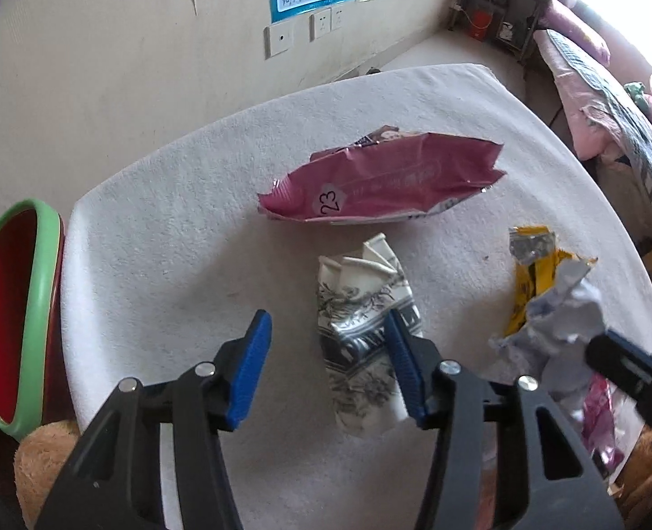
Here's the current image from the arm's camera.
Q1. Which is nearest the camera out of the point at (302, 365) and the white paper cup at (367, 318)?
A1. the white paper cup at (367, 318)

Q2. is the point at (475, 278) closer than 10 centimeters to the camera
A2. no

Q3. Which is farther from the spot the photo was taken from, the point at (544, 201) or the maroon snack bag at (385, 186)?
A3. the point at (544, 201)

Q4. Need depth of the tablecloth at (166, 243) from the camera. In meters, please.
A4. around 0.163 meters

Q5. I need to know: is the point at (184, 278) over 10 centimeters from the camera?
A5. yes

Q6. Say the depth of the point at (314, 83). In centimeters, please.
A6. around 74.4 centimeters

